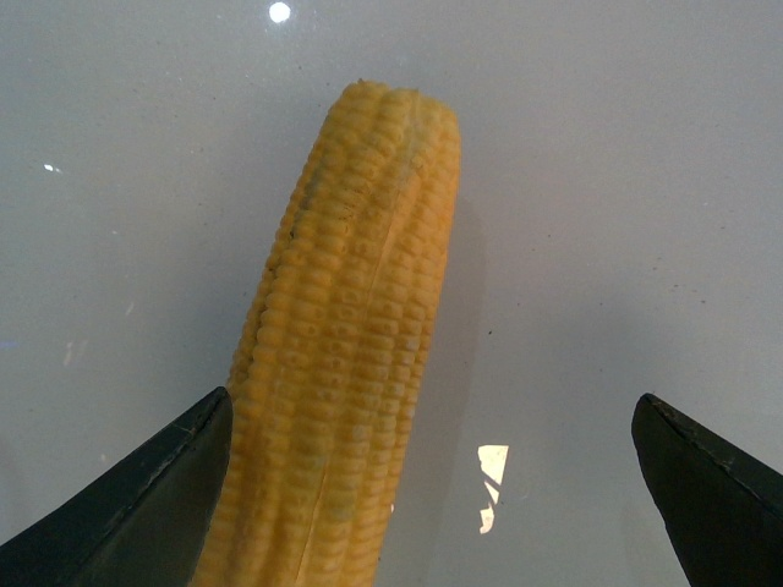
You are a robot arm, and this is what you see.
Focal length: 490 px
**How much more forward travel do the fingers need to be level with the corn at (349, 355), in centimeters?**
Approx. 1.2 cm.

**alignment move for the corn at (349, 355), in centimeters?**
Translate 1.7 cm left and 0.5 cm up.

